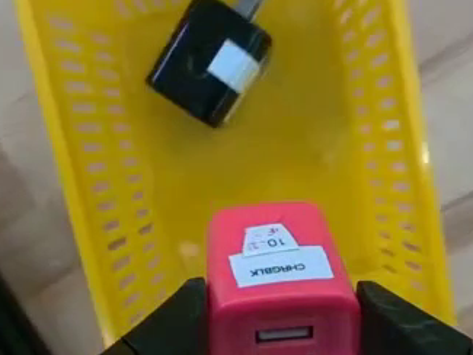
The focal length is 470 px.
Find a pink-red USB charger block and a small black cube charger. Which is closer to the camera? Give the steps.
Pink-red USB charger block: pixel (280, 303), depth: about 9.2 cm
Small black cube charger: pixel (208, 58), depth: about 21.1 cm
Depths: 9.2 < 21.1
Closer: pink-red USB charger block
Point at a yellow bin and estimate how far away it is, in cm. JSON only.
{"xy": [98, 172], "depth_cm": 19.2}
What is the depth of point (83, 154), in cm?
18.5
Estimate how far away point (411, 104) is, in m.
0.168
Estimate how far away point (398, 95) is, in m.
0.177
